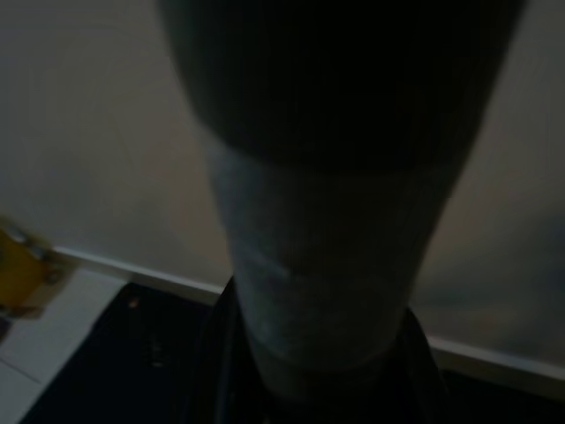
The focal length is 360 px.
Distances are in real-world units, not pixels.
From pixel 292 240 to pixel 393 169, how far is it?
21 mm

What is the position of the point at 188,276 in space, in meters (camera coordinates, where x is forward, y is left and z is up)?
(0.919, 0.249, -0.168)

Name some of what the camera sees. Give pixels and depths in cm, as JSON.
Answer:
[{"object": "handle", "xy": [327, 255], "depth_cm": 5.8}]

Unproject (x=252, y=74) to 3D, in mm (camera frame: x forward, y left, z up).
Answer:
(68, 6, 26)

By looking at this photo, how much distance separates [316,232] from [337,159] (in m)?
0.014

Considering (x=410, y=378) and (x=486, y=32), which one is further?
(x=486, y=32)

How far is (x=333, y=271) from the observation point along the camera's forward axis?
0.191 ft

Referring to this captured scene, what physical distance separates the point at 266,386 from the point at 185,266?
33.26 inches

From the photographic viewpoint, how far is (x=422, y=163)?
0.064 meters

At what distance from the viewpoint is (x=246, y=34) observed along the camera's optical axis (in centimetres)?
8.9

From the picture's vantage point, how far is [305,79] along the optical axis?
0.064m

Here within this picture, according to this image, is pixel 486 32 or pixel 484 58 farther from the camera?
pixel 486 32

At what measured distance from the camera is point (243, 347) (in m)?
0.066

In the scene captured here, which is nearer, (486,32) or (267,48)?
(267,48)

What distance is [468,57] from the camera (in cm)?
6.6

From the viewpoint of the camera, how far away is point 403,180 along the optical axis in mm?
60

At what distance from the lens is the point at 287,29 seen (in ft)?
0.207
